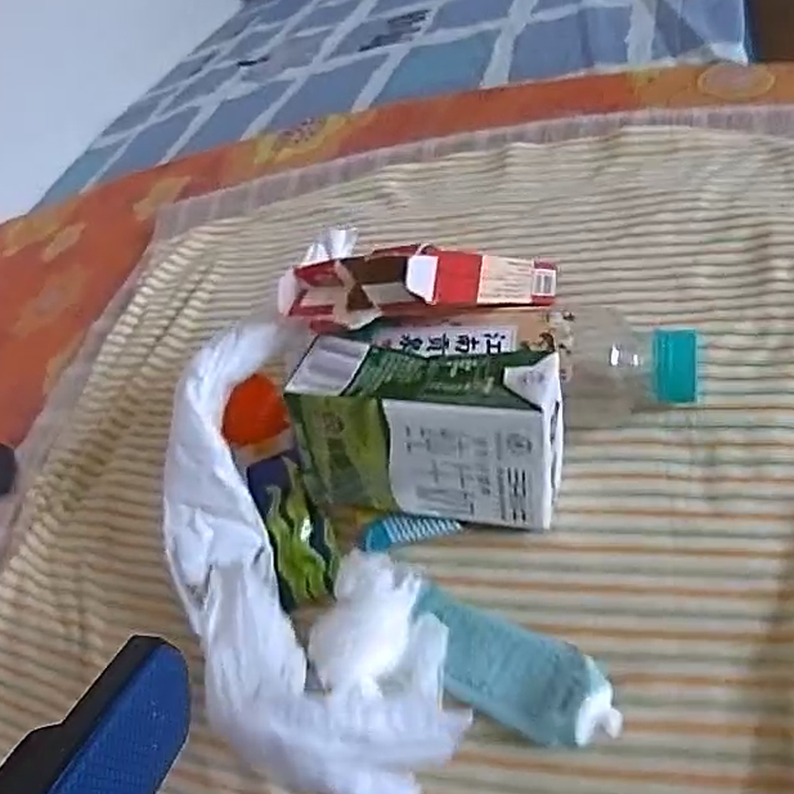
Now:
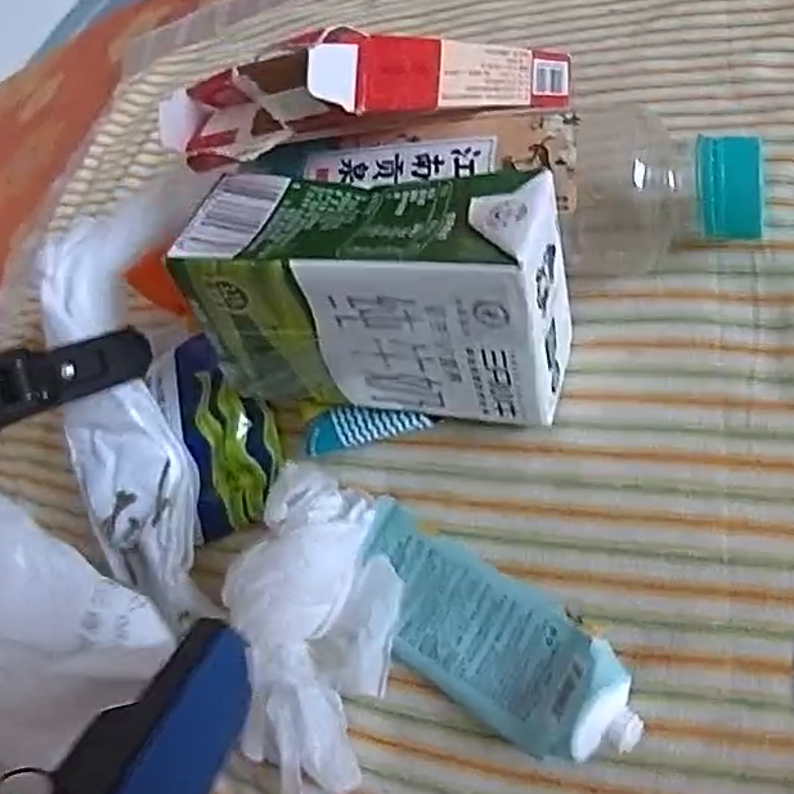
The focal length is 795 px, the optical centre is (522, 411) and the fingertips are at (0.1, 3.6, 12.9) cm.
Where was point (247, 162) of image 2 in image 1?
[350, 330]
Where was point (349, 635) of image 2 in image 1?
[407, 671]
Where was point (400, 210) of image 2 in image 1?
[453, 373]
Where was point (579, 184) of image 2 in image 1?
[573, 362]
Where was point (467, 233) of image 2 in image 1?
[503, 390]
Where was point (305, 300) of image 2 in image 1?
[388, 429]
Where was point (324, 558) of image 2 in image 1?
[388, 616]
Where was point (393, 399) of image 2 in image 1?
[435, 508]
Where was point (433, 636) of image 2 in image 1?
[468, 670]
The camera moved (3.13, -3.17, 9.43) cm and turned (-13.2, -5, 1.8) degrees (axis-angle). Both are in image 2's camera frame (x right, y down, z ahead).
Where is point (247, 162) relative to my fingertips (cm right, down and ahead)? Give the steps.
Same point in image 1: (350, 330)
Lens distortion: too large to triangulate
Depth by eye ≈ 22.6 cm
Right of the camera ≈ -8.5 cm
Down from the camera ≈ -7.7 cm
Offset = (right, down, depth) - fingertips = (-8.5, -7.7, 22.6) - (0.1, 3.6, 12.9) = (-8.6, -11.3, 9.7) cm
Would the fingertips close on that exact spot? no
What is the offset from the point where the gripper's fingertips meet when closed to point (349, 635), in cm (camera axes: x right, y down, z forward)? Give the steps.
Same point in image 1: (407, 671)
Lens distortion: small
With the camera's turn undone = (407, 671) rotated by (13.2, 5, -1.8) degrees = (486, 480)
Disparity in y = 480 - 635 = -155 px
Pixels from centre = 480 - 411 = 69 px
Depth = (focal length · move down - pixels from centre · move ahead) / disparity = (795 · (-3.17) - 69 · 9.43) / (-155) = (-2520.15 - 650.67) / (-155) = -3170.82 / (-155) = 20.5 cm
Right of the camera ≈ -4.7 cm
Down from the camera ≈ 6.0 cm
Offset = (right, down, depth) - fingertips = (-4.7, 6.0, 20.5) - (0.1, 3.6, 12.9) = (-4.8, 2.4, 7.6) cm
Would the fingertips close on that exact spot? no
